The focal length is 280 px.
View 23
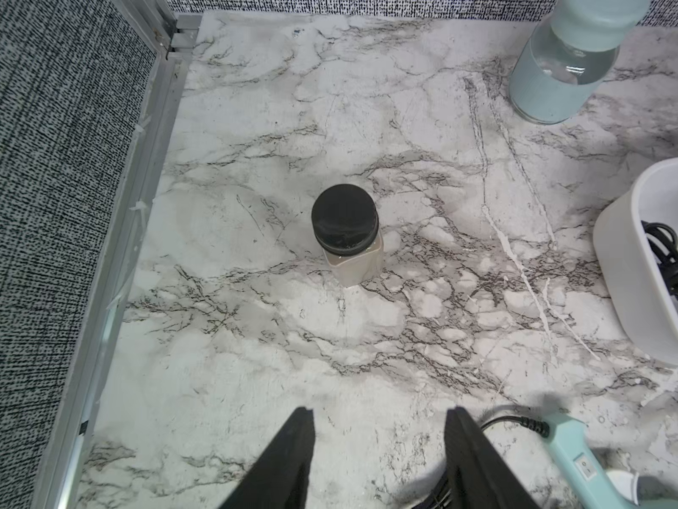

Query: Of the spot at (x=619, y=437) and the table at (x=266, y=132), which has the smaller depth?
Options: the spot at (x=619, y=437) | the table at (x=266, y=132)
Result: the spot at (x=619, y=437)
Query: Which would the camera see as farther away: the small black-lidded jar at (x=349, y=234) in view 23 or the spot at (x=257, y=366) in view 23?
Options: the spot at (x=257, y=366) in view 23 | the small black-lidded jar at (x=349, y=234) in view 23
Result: the spot at (x=257, y=366) in view 23
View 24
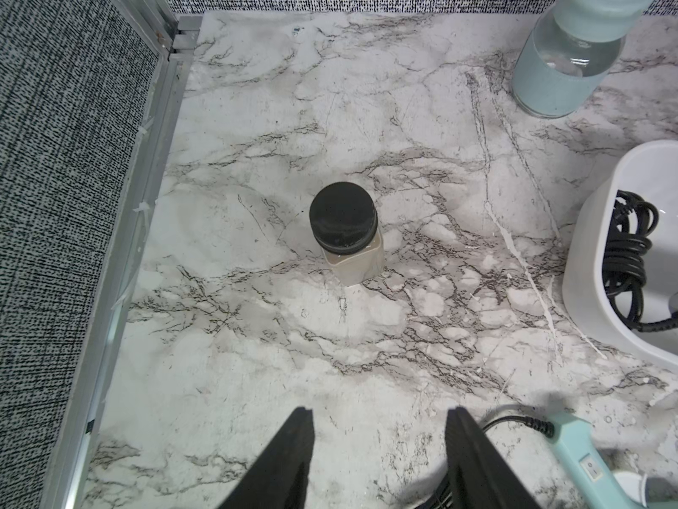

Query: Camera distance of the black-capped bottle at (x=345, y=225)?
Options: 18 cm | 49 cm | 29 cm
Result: 18 cm
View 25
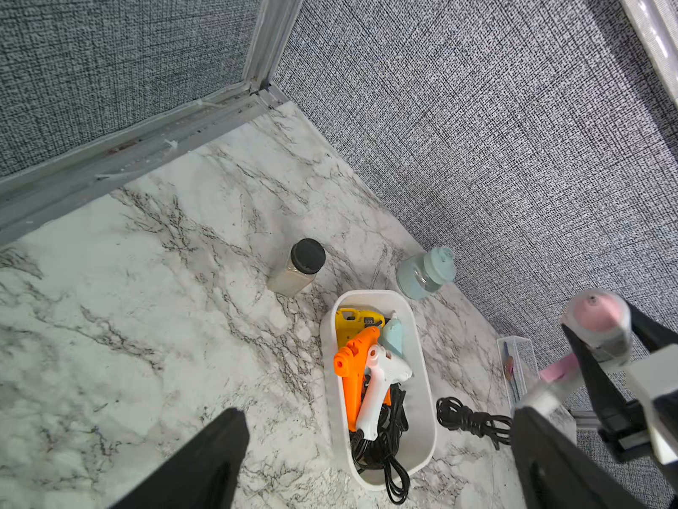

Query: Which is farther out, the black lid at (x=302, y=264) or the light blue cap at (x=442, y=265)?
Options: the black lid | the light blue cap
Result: the light blue cap
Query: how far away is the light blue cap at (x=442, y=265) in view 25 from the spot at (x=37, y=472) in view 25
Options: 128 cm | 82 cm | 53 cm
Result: 53 cm
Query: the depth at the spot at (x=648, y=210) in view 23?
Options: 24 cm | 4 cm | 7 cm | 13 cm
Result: 24 cm
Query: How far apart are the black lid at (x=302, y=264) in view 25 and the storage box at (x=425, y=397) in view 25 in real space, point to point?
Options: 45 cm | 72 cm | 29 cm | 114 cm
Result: 29 cm
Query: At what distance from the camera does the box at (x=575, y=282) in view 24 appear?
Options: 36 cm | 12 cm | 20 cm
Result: 20 cm
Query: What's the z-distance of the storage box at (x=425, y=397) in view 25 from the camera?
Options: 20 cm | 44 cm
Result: 44 cm
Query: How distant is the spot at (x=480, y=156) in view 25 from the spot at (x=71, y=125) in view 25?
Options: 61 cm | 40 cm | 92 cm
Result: 61 cm
